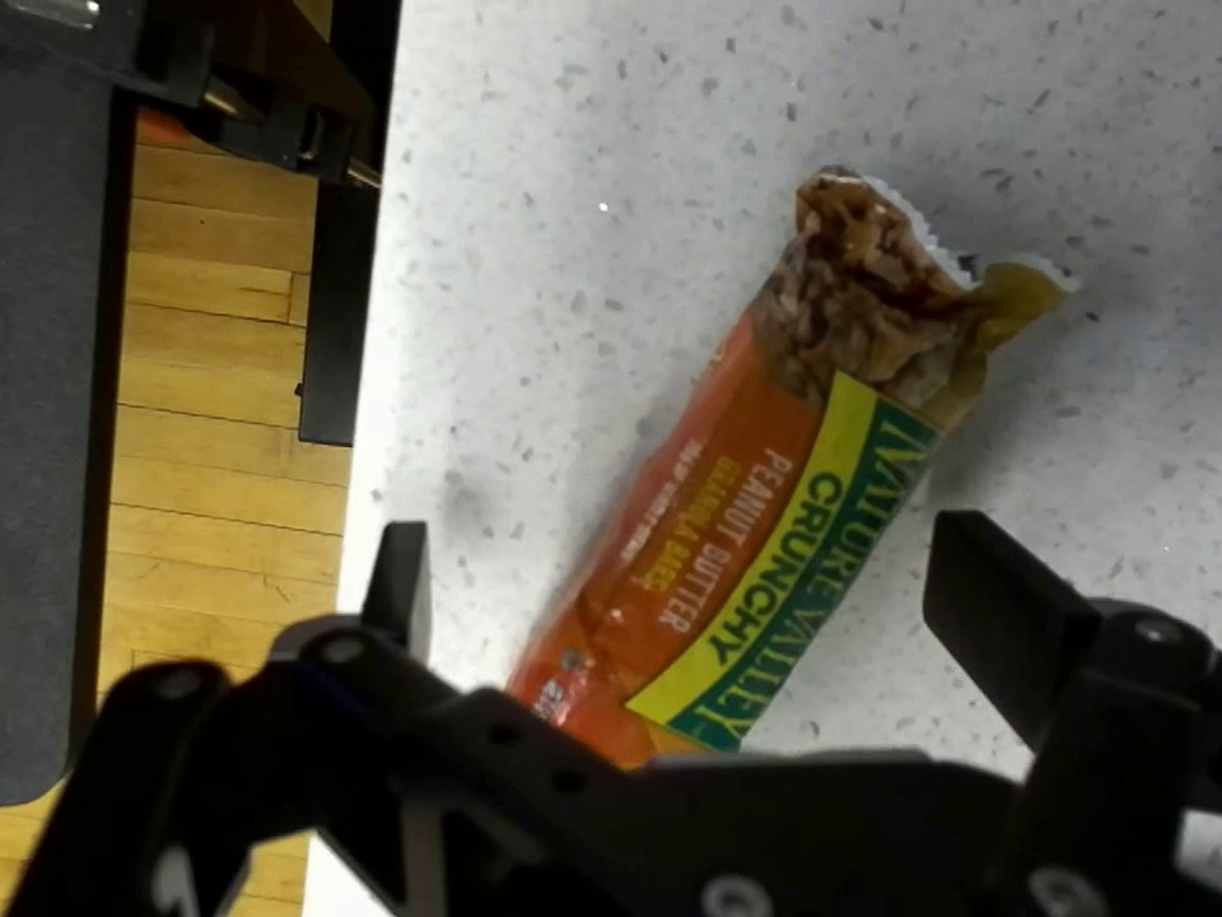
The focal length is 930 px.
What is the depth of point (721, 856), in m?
0.073
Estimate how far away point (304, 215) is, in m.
1.017
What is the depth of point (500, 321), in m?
0.176
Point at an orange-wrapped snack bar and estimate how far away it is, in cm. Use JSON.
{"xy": [844, 377], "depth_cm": 14.7}
